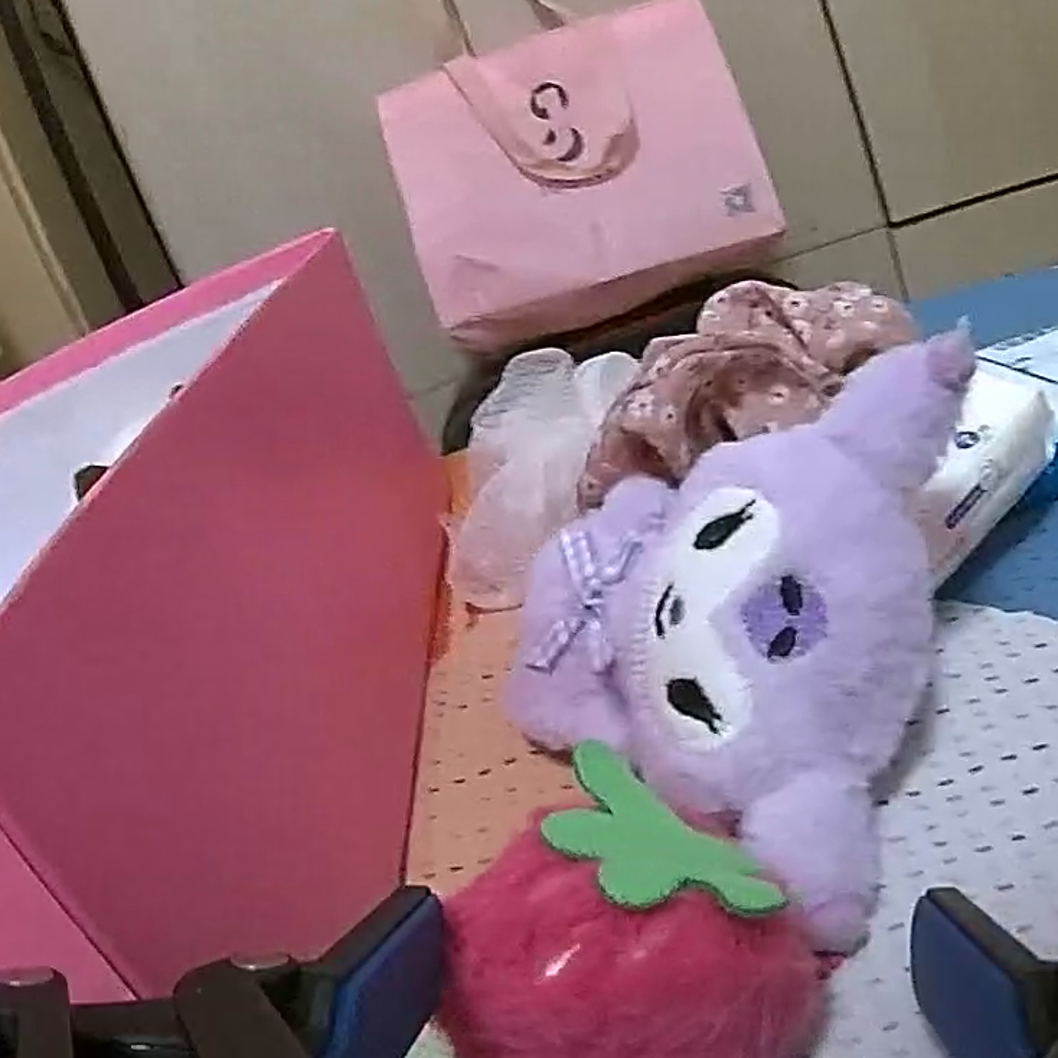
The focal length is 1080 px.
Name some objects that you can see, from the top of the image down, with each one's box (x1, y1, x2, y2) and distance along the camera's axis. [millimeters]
pink scrunchie: [578, 283, 918, 512], 243 mm
purple plush toy: [506, 333, 973, 951], 187 mm
translucent plastic bag: [450, 349, 637, 610], 291 mm

